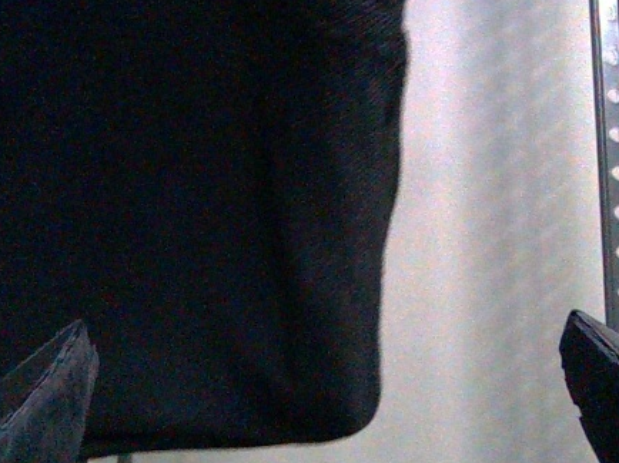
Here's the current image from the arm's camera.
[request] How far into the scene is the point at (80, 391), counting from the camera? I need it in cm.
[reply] 9.3 centimetres.
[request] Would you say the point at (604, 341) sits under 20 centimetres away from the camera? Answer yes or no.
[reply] Yes.
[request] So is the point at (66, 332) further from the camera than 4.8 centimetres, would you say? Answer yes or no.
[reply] Yes.
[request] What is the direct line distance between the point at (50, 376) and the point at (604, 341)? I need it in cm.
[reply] 8.4 centimetres.
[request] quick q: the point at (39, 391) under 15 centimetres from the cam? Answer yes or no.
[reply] Yes.
